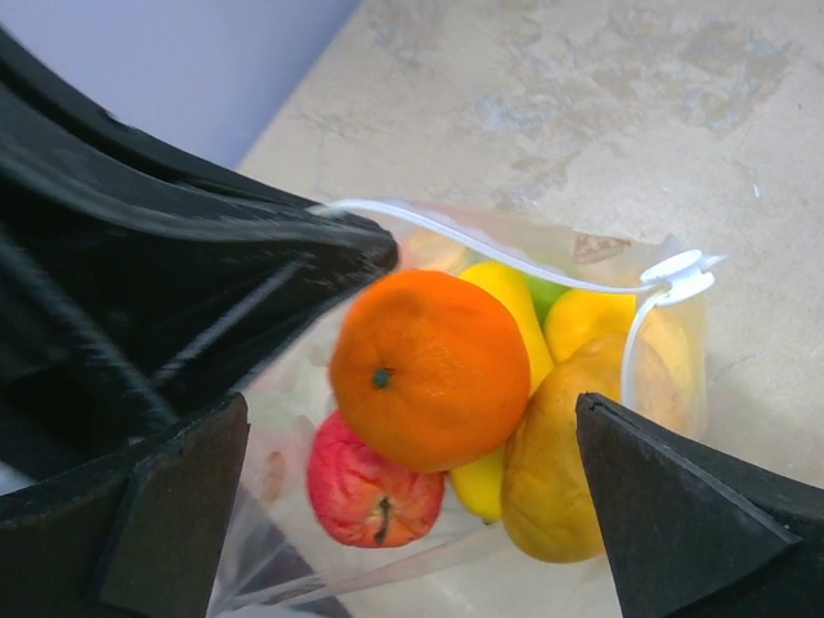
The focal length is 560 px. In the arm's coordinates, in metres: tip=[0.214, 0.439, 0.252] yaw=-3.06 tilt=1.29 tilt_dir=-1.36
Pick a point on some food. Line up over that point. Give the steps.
Food: pixel (375, 501)
Spot straight below the gripper: (464, 445)
Gap right in the picture ≈ -0.054 m
Gap up in the picture ≈ -0.010 m
Picture right, in the arm's axes = (cos(yaw), sin(yaw)) = (cos(-3.06), sin(-3.06)) = (-0.997, -0.082)
Picture up, in the arm's axes = (-sin(yaw), cos(yaw)) = (0.082, -0.997)
Move = gap right * picture right + gap up * picture up = -0.054 * (-0.997, -0.082) + (-0.010) * (0.082, -0.997) = (0.053, 0.014) m
Goal = tip + move = (0.214, 0.439) + (0.053, 0.014) = (0.267, 0.453) m
Length of the move = sqrt(0.053^2 + 0.014^2) = 0.055 m
Lined up already (within 0.02 m)? 0.055 >= 0.02, so no
